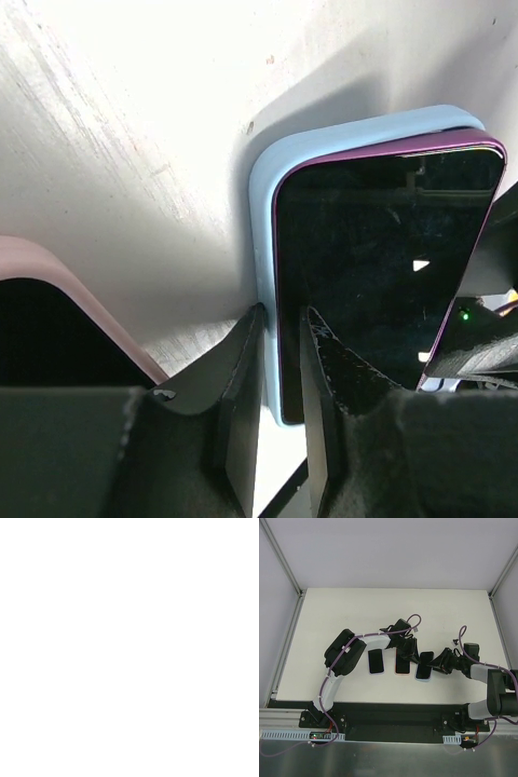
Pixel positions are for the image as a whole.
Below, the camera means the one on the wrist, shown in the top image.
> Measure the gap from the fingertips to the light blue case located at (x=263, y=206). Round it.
0.05 meters
